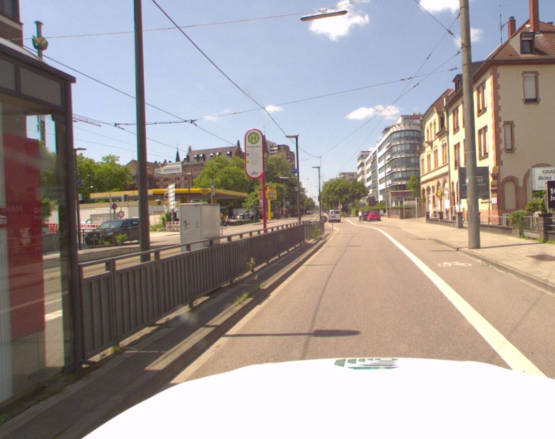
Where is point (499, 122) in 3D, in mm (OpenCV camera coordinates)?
(15283, -6610, 24009)

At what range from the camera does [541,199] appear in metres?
14.1

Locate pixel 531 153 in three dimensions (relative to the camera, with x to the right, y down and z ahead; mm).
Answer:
(17523, -4499, 23673)

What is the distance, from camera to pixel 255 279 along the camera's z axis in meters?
8.25

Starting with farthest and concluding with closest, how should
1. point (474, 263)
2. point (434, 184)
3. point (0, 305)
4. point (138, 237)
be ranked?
point (434, 184), point (474, 263), point (138, 237), point (0, 305)

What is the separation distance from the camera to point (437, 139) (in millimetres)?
41052

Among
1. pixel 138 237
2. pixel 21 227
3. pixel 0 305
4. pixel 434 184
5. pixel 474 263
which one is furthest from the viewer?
pixel 434 184

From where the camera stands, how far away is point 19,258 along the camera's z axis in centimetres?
344

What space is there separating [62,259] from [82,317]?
0.54 meters

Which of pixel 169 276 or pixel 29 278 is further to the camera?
pixel 169 276

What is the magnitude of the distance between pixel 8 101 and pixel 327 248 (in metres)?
12.6

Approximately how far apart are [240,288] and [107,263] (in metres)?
3.40

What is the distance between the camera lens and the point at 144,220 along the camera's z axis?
5300mm

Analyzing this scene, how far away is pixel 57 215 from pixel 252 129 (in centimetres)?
810

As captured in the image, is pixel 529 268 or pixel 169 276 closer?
pixel 169 276

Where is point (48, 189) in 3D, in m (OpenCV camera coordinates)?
(-1.84, -0.25, 3.76)

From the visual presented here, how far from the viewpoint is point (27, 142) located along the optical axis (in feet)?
11.8

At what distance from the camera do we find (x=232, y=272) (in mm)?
7885

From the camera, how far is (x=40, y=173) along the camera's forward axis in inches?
145

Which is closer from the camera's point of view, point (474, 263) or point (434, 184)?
point (474, 263)

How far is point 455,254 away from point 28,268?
37.2 feet

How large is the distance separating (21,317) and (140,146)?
247cm

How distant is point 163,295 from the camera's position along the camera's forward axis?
210 inches
